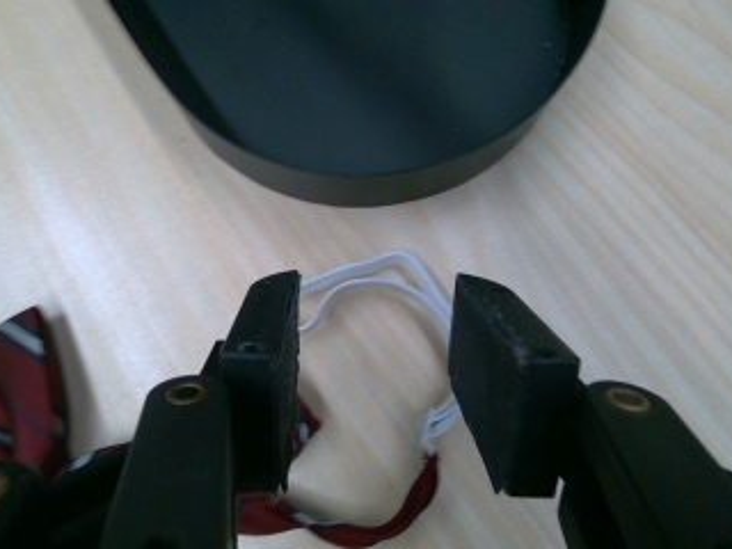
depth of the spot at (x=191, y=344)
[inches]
Approximately 6.4 in
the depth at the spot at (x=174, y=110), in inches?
Approximately 7.0 in
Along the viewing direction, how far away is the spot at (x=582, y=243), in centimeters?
Approximately 17.3 cm
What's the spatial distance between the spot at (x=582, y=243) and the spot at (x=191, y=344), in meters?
Approximately 0.135 m
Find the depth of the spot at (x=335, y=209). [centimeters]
Approximately 17.3 cm
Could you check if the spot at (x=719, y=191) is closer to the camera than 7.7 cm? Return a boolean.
False
